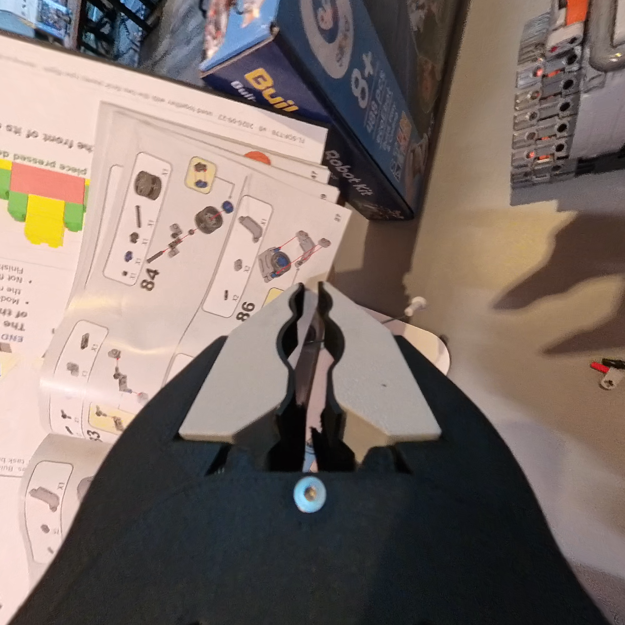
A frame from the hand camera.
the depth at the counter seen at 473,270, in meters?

0.251 m

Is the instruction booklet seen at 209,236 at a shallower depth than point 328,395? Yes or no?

No

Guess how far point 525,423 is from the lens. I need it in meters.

0.219 m

